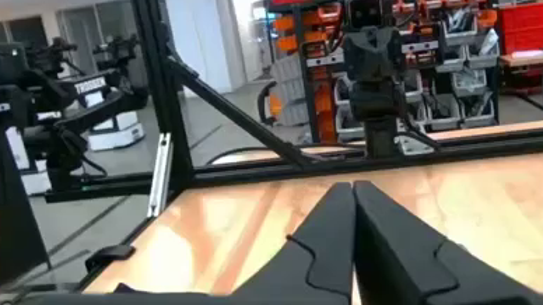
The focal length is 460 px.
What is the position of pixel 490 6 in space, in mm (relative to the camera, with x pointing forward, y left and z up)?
(2071, -1063, 707)

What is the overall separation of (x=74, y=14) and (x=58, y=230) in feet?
9.232

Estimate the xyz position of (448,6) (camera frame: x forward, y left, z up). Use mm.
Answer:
(2059, -848, 698)

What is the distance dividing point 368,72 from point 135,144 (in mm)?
3789

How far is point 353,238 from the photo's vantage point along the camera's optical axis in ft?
0.248

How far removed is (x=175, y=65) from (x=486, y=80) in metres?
1.830

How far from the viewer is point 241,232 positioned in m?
0.609

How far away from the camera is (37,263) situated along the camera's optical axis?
2426 mm

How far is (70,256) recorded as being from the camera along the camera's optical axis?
2534mm

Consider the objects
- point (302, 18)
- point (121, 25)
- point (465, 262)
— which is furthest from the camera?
point (121, 25)

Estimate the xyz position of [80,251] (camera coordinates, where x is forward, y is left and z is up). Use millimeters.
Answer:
(2597, 1037, -535)

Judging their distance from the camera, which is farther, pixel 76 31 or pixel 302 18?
pixel 76 31

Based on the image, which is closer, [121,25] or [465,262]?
[465,262]

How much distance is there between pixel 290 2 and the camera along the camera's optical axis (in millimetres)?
2738

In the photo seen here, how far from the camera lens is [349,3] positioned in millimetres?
578

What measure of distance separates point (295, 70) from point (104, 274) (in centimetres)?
253.3

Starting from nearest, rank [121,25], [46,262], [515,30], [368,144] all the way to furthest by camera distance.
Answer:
[368,144] < [515,30] < [46,262] < [121,25]

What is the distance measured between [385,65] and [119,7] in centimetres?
477.0

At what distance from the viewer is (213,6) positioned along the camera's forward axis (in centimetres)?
504.7

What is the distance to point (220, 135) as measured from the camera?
3.672m

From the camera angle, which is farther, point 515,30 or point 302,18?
point 302,18

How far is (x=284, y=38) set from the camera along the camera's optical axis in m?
2.894

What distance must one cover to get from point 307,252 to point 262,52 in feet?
16.990
